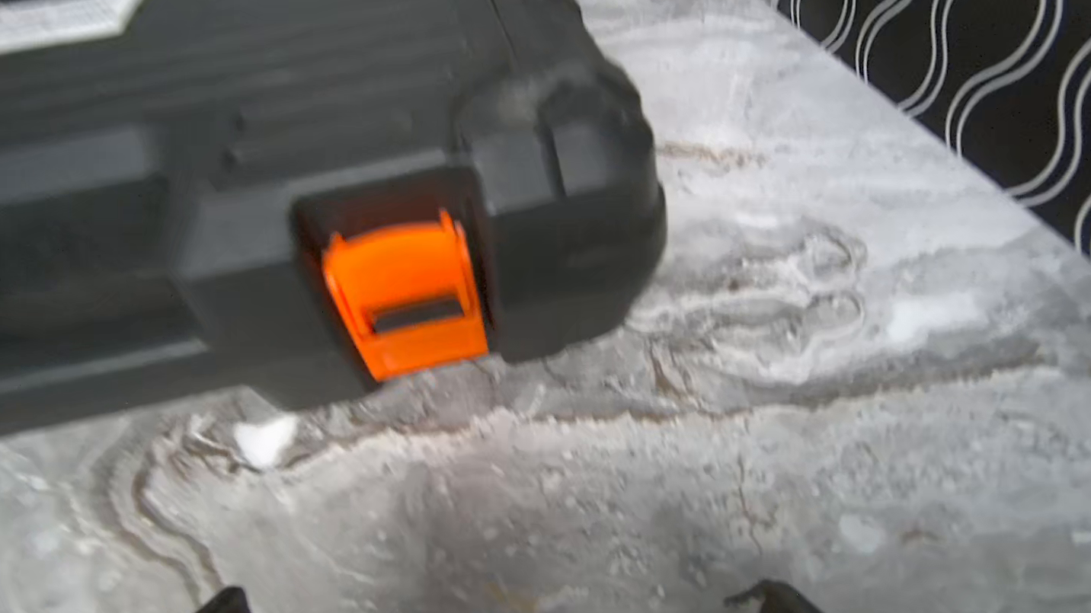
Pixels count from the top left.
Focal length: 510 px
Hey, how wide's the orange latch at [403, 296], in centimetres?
about 3.7 cm
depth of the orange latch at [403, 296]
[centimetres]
about 13.8 cm
